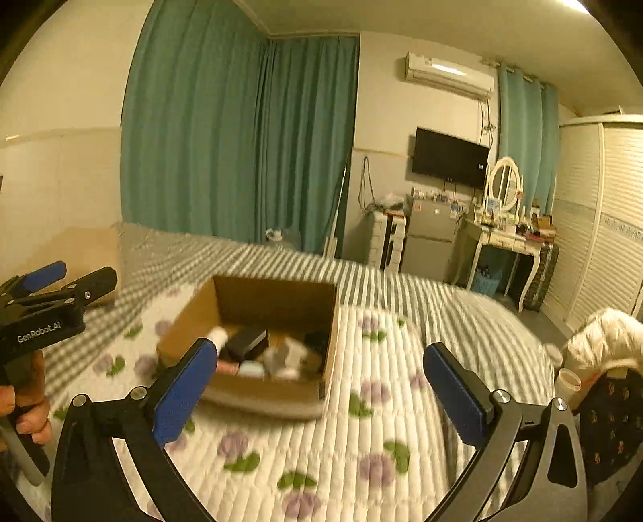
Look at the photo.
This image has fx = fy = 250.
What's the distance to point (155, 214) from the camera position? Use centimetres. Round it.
113 centimetres.
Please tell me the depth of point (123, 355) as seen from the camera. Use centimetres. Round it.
About 31 centimetres.
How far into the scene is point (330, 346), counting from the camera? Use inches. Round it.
Point (330, 346) sits about 11 inches away.
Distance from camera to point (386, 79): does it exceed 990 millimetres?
yes
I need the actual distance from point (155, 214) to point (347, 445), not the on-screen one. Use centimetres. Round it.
Best guess: 140 centimetres.
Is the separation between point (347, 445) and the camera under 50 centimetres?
yes
